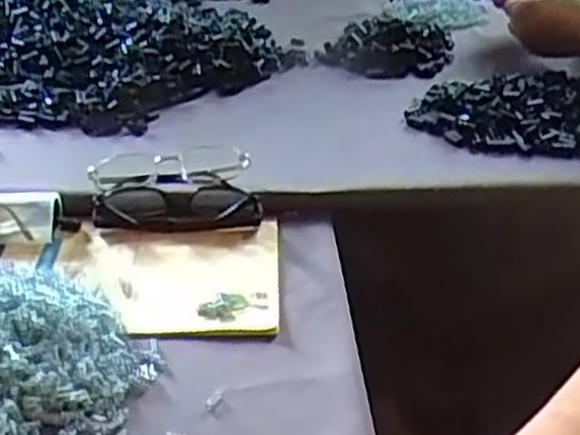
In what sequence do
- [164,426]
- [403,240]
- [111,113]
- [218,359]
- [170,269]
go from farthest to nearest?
1. [111,113]
2. [403,240]
3. [170,269]
4. [218,359]
5. [164,426]

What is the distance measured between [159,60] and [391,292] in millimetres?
355

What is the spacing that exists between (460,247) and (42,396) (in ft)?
1.28

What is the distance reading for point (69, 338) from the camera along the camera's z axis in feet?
1.69

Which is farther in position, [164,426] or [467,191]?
[467,191]

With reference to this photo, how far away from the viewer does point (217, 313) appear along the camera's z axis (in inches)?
22.34

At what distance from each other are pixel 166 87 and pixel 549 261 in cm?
41.7

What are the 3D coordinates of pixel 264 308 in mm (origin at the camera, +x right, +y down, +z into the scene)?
(-18, 64, 576)

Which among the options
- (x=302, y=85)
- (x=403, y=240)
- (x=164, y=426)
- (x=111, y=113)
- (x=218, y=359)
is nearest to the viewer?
(x=164, y=426)

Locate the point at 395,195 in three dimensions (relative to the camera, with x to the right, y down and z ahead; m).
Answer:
(0.090, -0.019, 0.693)

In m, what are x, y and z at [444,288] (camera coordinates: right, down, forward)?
(0.139, 0.064, 0.732)

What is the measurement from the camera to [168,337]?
0.54 m

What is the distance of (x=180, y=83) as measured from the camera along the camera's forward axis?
851 millimetres

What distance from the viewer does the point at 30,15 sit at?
950mm

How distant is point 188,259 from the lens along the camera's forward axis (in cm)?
62.5

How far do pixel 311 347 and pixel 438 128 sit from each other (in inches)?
12.64

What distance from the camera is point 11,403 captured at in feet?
1.56

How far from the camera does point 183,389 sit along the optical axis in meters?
0.51

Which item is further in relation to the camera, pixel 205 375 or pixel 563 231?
pixel 563 231

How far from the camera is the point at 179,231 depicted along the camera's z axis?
65.2cm

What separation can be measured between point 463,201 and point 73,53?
471 millimetres

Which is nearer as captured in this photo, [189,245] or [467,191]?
[189,245]

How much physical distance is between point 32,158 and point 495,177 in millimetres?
419
